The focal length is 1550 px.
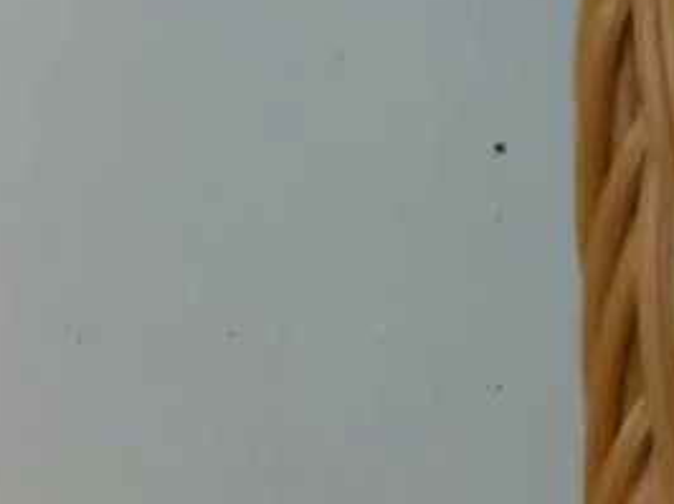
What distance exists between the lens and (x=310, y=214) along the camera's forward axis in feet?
0.956

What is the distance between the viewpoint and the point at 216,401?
0.273 metres

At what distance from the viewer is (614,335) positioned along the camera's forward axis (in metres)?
0.114

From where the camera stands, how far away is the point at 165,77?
0.928ft

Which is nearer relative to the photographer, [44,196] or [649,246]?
[649,246]

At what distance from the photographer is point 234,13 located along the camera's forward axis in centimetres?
29.3

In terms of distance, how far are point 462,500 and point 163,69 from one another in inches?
3.84

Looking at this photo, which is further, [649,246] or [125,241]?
[125,241]

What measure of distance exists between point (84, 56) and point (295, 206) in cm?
4.7

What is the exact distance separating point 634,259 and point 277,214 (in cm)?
17.8

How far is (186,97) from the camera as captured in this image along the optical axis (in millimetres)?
284

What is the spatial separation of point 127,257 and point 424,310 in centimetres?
6.0

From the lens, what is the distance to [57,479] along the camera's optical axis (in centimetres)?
25.6

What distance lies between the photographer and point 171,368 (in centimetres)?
27.0

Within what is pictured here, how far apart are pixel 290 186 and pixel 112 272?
0.040m

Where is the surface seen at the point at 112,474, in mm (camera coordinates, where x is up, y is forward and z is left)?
(-38, 261, 38)

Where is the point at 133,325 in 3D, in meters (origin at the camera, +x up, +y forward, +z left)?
(-0.013, 0.269, 0.035)

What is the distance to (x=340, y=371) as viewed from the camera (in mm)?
287

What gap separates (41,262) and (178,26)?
5.3 centimetres

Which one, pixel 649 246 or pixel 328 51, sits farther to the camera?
pixel 328 51

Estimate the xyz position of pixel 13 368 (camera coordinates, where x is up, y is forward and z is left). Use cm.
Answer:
(-1.9, 25.6, 5.3)
